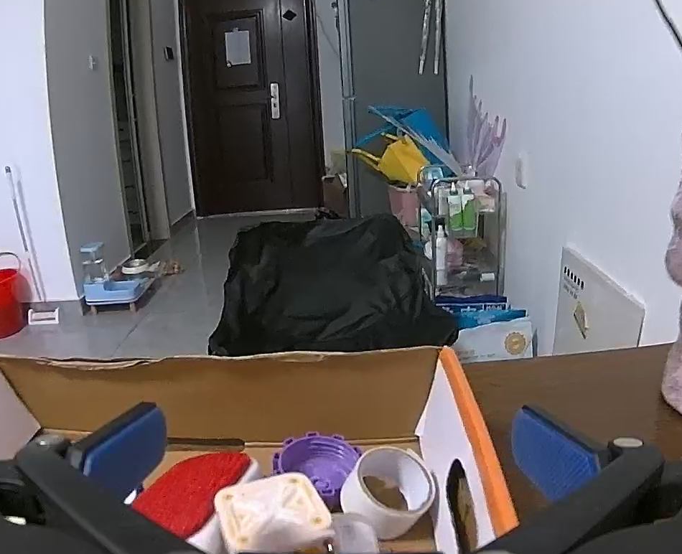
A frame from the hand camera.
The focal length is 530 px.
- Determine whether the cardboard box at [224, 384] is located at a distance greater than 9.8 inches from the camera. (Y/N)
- Y
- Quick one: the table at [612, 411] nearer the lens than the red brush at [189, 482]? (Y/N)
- N
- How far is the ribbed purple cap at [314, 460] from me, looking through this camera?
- Estimated at 0.297 metres.
